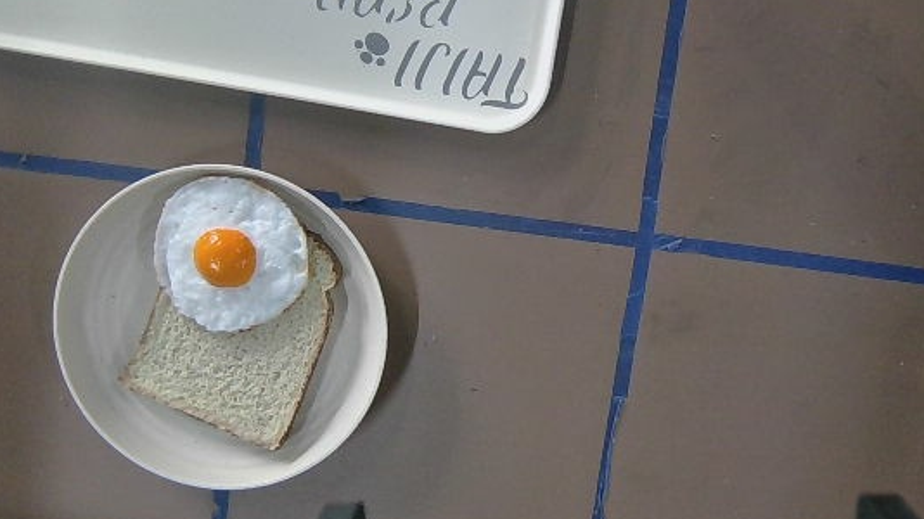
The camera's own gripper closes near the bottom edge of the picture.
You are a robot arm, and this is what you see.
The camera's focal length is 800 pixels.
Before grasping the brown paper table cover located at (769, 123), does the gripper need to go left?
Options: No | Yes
No

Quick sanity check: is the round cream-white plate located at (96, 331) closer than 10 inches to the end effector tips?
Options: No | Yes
No

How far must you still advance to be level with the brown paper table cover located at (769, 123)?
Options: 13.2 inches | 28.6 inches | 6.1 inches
13.2 inches

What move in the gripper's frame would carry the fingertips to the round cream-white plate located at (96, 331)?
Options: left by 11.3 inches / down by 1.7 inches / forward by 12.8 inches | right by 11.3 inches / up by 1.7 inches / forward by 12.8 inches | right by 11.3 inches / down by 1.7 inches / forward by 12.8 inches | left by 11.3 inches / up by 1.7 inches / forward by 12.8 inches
left by 11.3 inches / down by 1.7 inches / forward by 12.8 inches

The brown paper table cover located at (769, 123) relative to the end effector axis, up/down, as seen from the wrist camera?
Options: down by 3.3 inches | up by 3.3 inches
up by 3.3 inches

